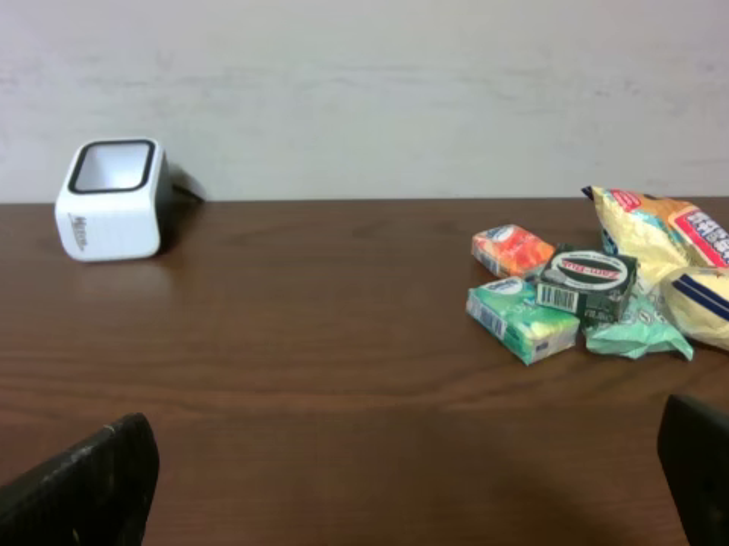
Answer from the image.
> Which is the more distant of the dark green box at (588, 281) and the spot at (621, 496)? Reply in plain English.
The dark green box at (588, 281) is the farther one.
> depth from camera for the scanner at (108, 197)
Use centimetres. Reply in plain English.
45.4cm, roughly.
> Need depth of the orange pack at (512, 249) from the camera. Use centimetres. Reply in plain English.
44.7cm or so.
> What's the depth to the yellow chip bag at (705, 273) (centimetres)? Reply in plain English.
Maybe 33.3cm.
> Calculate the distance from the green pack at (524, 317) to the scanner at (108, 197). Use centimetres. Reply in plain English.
Looks like 37.4cm.
